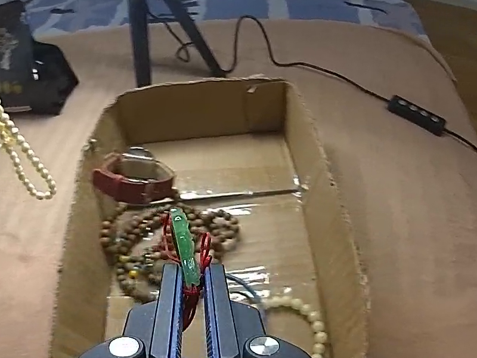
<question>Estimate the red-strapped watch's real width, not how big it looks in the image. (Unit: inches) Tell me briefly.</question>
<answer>It measures about 2.6 inches.</answer>
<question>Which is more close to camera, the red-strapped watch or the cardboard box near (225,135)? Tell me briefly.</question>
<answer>The red-strapped watch, I think.</answer>
